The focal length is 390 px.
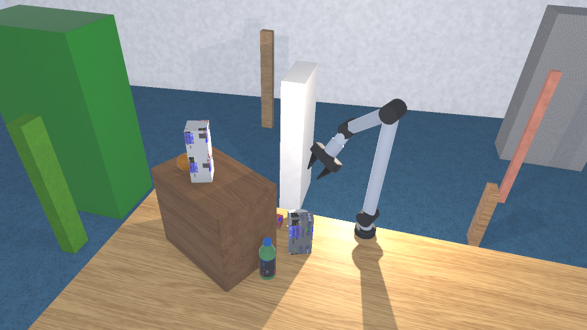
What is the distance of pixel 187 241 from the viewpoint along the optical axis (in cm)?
137.7

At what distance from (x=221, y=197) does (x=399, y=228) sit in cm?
192.1

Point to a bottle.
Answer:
[267,259]

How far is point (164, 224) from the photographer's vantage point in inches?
57.88

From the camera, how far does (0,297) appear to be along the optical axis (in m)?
2.254

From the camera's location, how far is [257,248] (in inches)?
53.50

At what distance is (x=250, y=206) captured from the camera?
4.025 ft

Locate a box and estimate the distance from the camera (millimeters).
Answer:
(199, 150), 1213 millimeters

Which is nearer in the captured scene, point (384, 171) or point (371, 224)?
point (384, 171)

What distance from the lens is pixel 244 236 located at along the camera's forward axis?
127.1 centimetres

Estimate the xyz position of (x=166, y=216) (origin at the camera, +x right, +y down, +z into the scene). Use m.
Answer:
(-0.467, 0.189, 1.422)

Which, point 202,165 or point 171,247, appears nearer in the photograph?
point 202,165

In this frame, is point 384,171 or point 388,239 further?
point 388,239

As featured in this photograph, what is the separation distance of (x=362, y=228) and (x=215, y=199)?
633 mm

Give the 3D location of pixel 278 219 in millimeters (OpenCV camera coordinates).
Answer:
(-60, 221, 1583)

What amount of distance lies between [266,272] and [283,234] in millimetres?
236

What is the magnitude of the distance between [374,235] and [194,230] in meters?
0.713

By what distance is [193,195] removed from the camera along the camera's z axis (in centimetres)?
123.0

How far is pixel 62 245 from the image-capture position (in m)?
2.516
